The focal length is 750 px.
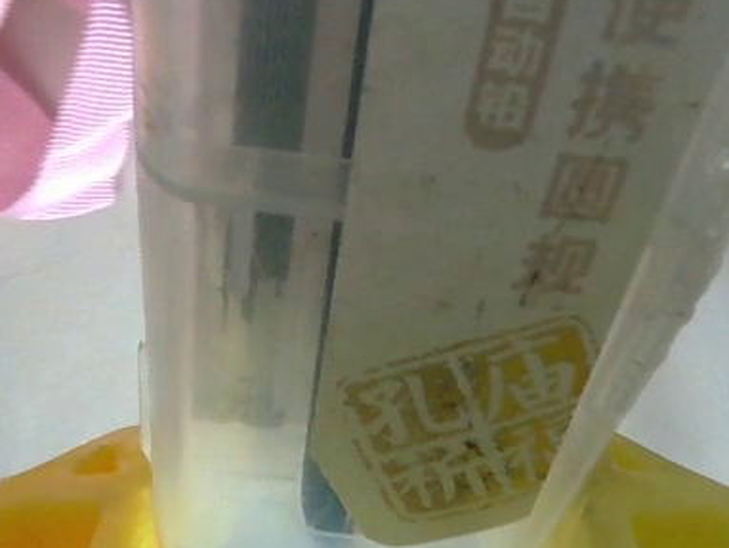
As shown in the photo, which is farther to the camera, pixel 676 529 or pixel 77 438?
pixel 77 438

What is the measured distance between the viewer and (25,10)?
155 millimetres

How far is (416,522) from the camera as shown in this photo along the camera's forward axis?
2.89 inches

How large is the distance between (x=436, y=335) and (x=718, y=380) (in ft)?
0.38

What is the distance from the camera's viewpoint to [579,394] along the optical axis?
0.07 meters

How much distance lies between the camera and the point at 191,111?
5.2 cm

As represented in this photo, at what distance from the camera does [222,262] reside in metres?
0.06

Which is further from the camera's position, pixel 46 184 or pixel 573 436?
pixel 46 184

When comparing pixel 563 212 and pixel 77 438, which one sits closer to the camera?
pixel 563 212

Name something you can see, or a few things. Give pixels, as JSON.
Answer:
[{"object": "clear stationery pack", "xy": [466, 126]}]

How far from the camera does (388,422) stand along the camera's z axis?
2.58 inches

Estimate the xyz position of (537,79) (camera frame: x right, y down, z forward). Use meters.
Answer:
(0.012, -0.013, 0.050)

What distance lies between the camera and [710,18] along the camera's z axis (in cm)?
4.9

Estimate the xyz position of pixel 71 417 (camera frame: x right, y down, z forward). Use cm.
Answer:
(-9.3, 4.5, 24.0)

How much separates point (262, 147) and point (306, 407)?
0.02 meters

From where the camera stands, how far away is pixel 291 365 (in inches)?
2.48

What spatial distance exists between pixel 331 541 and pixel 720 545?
0.04 metres
